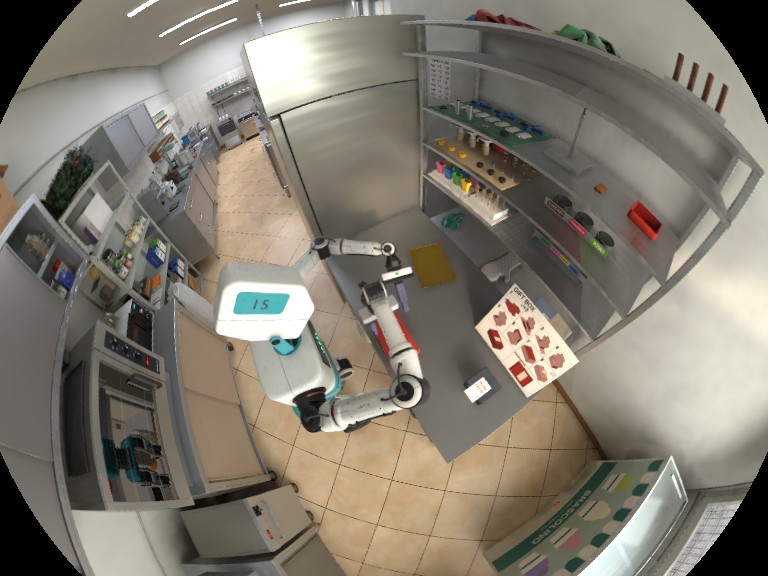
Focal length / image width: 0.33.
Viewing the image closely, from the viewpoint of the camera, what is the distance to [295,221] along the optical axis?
2.931 meters

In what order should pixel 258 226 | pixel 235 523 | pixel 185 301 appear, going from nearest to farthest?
pixel 235 523
pixel 185 301
pixel 258 226

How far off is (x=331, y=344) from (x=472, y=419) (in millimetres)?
1393

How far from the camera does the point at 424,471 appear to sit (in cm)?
144.2

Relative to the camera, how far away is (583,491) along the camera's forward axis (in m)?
0.920

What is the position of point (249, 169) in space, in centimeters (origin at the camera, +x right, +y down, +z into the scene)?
(-259.9, -229.0, 400.8)

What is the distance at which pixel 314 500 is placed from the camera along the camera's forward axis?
135.1cm

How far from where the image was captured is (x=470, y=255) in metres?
1.512

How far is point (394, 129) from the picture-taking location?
111.8 centimetres

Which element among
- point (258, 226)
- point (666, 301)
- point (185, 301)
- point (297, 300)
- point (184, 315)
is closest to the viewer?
point (297, 300)

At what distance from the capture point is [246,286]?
45.1 centimetres

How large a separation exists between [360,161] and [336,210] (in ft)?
1.018

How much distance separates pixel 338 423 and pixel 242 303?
15.88 inches

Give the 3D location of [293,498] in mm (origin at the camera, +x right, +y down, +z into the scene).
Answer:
(-613, 1427, 1205)

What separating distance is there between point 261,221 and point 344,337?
2091 mm

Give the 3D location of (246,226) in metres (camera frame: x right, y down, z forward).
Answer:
(-1.881, -0.842, 3.020)

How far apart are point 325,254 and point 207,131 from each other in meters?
5.837

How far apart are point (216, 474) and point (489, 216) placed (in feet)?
6.639

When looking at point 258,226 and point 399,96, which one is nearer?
point 399,96

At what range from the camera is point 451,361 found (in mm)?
1060

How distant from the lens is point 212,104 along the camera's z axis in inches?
155.84

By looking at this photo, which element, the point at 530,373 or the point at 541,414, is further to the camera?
the point at 541,414

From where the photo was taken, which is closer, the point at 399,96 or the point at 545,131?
the point at 545,131
